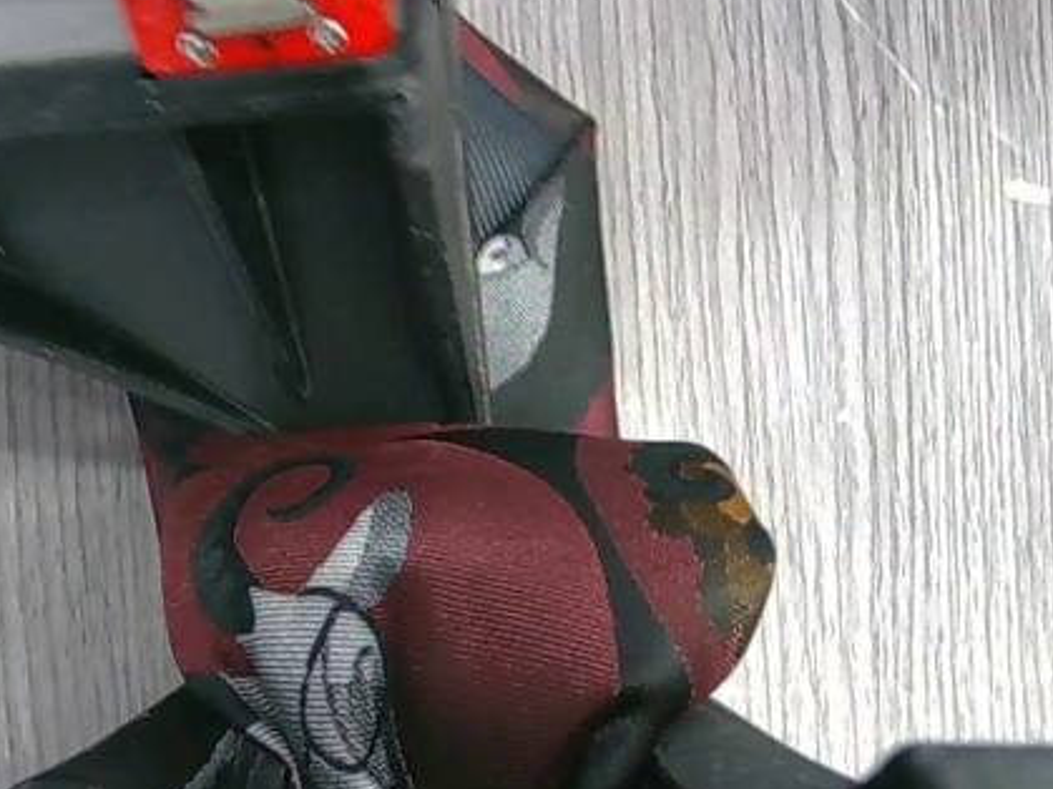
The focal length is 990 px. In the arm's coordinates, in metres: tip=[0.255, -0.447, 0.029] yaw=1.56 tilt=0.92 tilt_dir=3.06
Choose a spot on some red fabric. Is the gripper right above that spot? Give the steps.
Red fabric: at (468, 596)
Where the gripper would land: (447, 608)
Error right in the picture ≈ -0.003 m
Error up in the picture ≈ 0.006 m
Picture right, in the arm's axes = (cos(yaw), sin(yaw)) = (cos(1.56), sin(1.56)) = (0.011, 1.000)
Picture up, in the arm's axes = (-sin(yaw), cos(yaw)) = (-1.000, 0.011)
Move = error right * picture right + error up * picture up = -0.003 * (0.011, 1.000) + 0.006 * (-1.000, 0.011) = (-0.006, -0.003) m
New position = tip + move = (0.255, -0.447) + (-0.006, -0.003) = (0.249, -0.450) m
Distance to move = sqrt((-0.006)^2 + (-0.003)^2) = 0.007 m
Lined up (within 0.02 m)? 0.007 < 0.02, so yes
